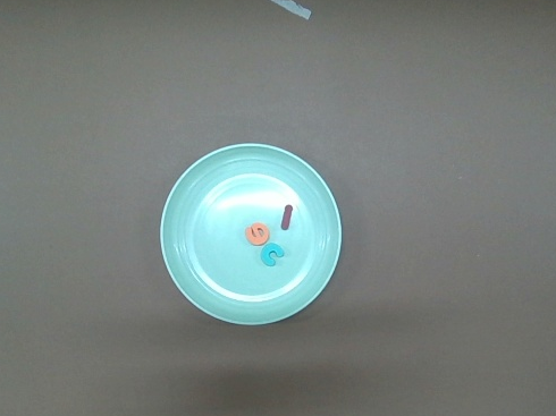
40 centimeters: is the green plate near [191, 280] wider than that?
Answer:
No
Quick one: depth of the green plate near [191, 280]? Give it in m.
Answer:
0.494 meters
